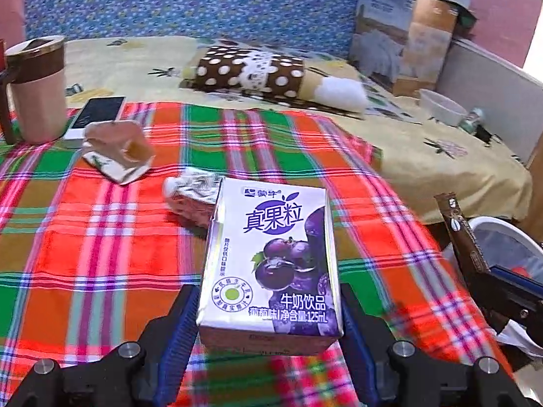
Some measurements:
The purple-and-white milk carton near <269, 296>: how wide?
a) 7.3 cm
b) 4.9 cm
b) 4.9 cm
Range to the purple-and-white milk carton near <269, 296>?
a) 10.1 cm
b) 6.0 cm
a) 10.1 cm
